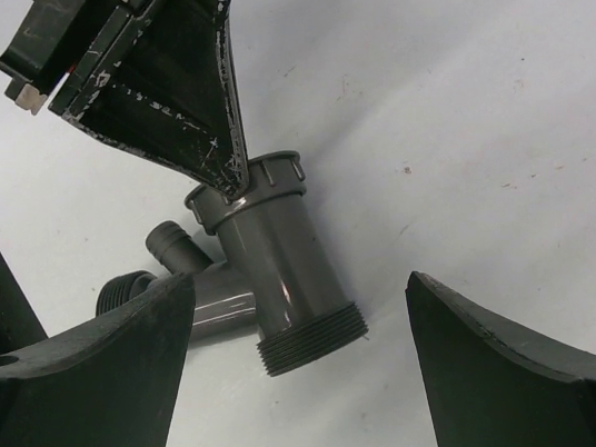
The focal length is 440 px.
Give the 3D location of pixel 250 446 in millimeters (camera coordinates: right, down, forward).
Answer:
(-27, 127, 245)

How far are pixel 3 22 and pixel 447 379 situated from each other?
0.422 metres

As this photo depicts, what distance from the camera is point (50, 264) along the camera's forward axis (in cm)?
29.8

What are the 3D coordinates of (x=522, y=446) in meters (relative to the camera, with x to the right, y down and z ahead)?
(0.039, 0.038, 0.073)

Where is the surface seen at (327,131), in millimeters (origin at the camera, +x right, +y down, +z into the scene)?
(19, -59, 280)

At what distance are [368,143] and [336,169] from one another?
0.026 m

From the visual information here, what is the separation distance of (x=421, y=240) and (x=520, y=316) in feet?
0.219

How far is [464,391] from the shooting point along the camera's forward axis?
0.322 feet

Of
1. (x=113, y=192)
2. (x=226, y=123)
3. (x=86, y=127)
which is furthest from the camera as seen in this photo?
(x=113, y=192)

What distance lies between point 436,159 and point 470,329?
0.604ft

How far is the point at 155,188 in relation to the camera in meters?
0.295

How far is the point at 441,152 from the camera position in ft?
0.860

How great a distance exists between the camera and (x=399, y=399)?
0.235m

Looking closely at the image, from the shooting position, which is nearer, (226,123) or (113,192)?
(226,123)

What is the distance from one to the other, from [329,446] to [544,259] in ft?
0.517

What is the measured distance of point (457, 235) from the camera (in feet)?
0.818

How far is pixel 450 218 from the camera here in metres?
0.252

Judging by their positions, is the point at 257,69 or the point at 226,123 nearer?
the point at 226,123

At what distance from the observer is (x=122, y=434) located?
0.300 feet

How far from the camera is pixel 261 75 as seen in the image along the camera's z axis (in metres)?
0.299

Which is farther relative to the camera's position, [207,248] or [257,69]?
[257,69]

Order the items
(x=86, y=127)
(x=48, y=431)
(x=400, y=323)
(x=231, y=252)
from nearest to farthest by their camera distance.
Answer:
(x=48, y=431) → (x=86, y=127) → (x=231, y=252) → (x=400, y=323)

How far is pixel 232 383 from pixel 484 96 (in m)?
0.230
